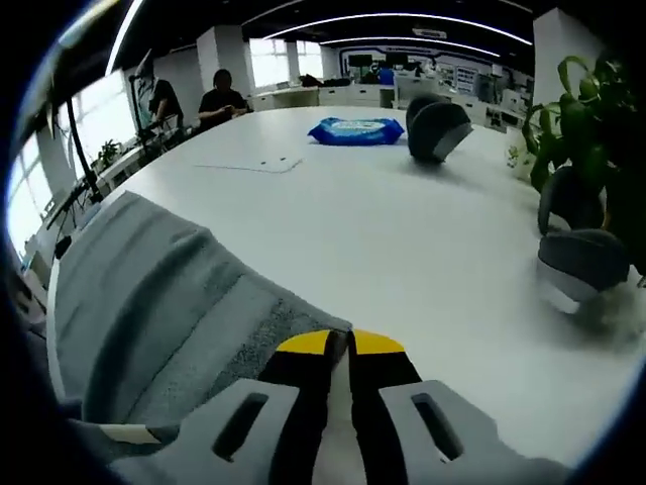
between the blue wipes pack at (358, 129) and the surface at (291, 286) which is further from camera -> the blue wipes pack at (358, 129)
